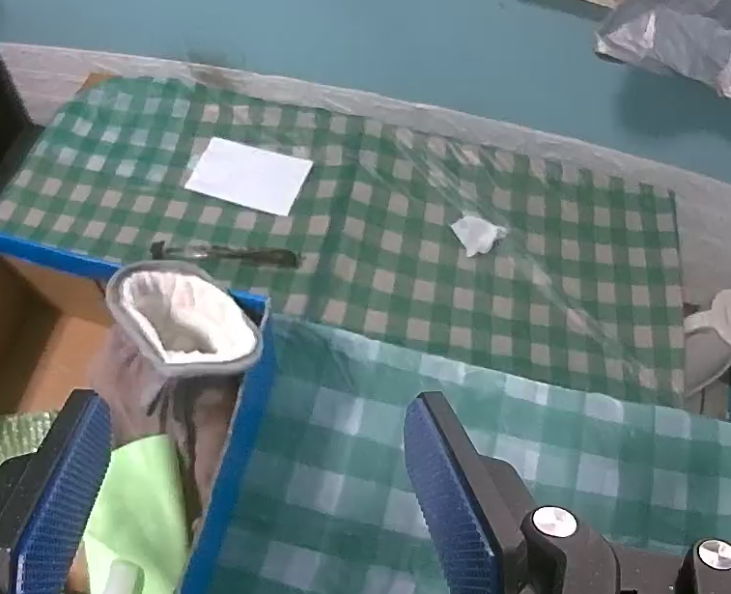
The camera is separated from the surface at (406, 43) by 87.2 cm.
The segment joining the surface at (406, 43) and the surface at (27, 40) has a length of 79.0 cm.
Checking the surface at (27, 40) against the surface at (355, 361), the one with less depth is the surface at (355, 361).
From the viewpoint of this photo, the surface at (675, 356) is 83.0 cm away.
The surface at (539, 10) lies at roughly 75.7 cm from the camera.
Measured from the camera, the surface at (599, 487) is 41.6 cm away.
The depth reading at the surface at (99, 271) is 36.1 cm.
